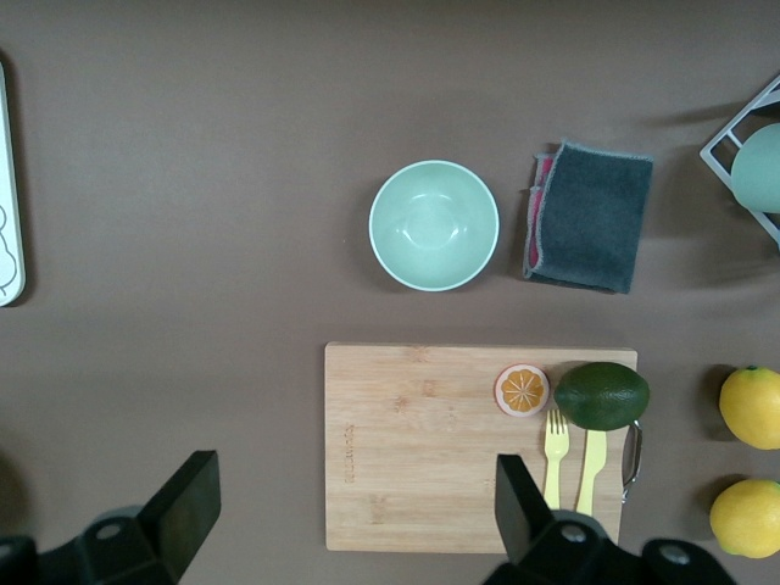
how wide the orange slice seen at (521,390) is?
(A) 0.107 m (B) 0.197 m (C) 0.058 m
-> C
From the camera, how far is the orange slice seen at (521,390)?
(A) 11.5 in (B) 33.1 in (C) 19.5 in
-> C
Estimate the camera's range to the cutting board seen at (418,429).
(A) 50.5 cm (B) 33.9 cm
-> A
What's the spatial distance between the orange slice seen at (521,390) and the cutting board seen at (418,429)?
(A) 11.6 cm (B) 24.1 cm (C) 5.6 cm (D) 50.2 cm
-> A
